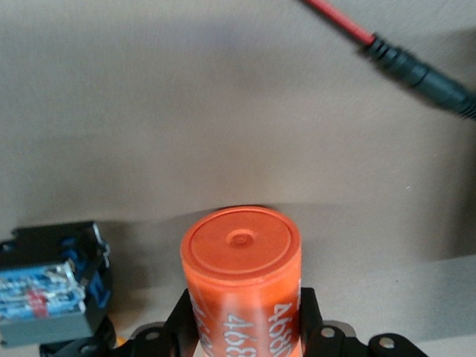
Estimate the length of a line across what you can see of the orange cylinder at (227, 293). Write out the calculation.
Actual size ≈ 4.1 cm
Edges: (189, 293), (299, 293)
Apparent size = 299 − 189 = 110 px
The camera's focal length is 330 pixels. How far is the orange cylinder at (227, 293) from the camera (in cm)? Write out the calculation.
Distance = focal length × actual size ÷ apparent size = 330 × 4.1 ÷ 110 = 12.3 cm
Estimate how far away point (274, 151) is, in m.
0.14
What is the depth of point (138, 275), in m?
0.16
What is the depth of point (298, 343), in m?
0.14
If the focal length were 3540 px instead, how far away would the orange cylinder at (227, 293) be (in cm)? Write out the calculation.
Distance = focal length × actual size ÷ apparent size = 3540 × 4.1 ÷ 110 = 131.9 cm
